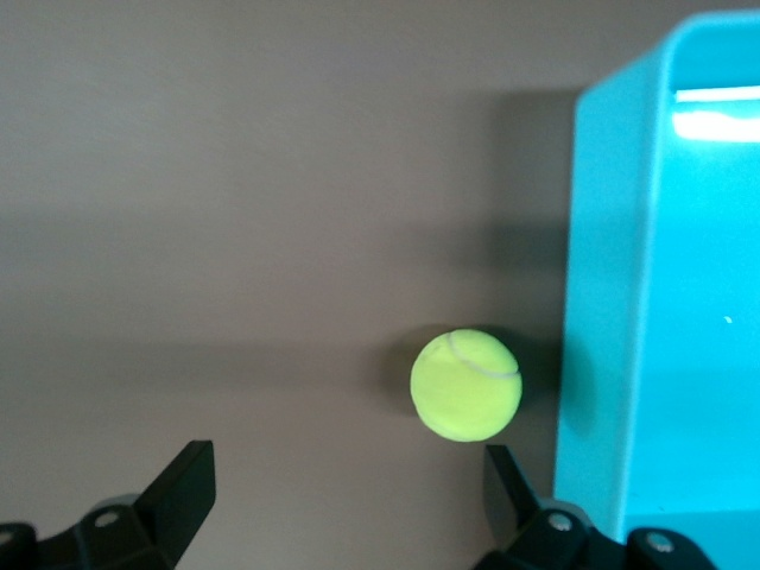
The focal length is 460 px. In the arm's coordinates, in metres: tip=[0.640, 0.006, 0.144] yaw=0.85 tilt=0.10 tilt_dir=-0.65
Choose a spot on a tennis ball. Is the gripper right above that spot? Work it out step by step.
Tennis ball: at (466, 374)
Spot straight below the gripper: (362, 329)
Gap right in the image ≈ 0.060 m
Gap up in the image ≈ -0.012 m
Image right, in the arm's axes = (cos(yaw), sin(yaw)) = (cos(0.85), sin(0.85)) = (0.660, 0.751)
Image up, in the arm's axes = (-sin(yaw), cos(yaw)) = (-0.751, 0.660)
Move = gap right · image right + gap up · image up = 0.060 · (0.660, 0.751) + (-0.012) · (-0.751, 0.660) = (0.049, 0.037) m
Goal = tip + move = (0.640, 0.006) + (0.049, 0.037) = (0.689, 0.043) m
Length of the move = √(0.049² + 0.037²) = 0.061 m
Lined up (within 0.02 m)? 0.061 ≥ 0.02, so no
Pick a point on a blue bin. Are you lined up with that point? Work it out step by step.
Blue bin: at (658, 438)
Spot straight below the gripper: (362, 329)
Gap right in the image ≈ 0.215 m
Gap up in the image ≈ -0.088 m
Image right, in the arm's axes = (cos(yaw), sin(yaw)) = (cos(0.85), sin(0.85)) = (0.660, 0.751)
Image up, in the arm's axes = (-sin(yaw), cos(yaw)) = (-0.751, 0.660)
Move = gap right · image right + gap up · image up = 0.215 · (0.660, 0.751) + (-0.088) · (-0.751, 0.660) = (0.208, 0.103) m
Goal = tip + move = (0.640, 0.006) + (0.208, 0.103) = (0.848, 0.109) m
Length of the move = √(0.208² + 0.103²) = 0.232 m
Lined up (within 0.02 m)? 0.232 ≥ 0.02, so no
